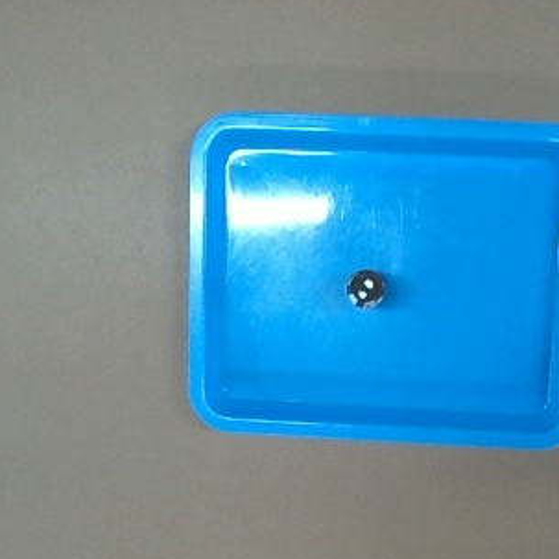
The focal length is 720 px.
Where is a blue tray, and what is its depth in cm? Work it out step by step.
Position in the image: (471, 218)
Endpoints: (385, 438), (399, 119)
Size in pixels = √((399 − 385)² + (438 − 119)²) = 319 px
Real size ≈ 26.4 cm
Distance from the camera = focal length × real size / size in pixels = 720 × 26.4 / 319 = 59.6 cm
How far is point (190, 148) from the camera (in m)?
0.609
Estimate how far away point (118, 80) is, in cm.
60.3
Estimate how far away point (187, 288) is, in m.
0.627
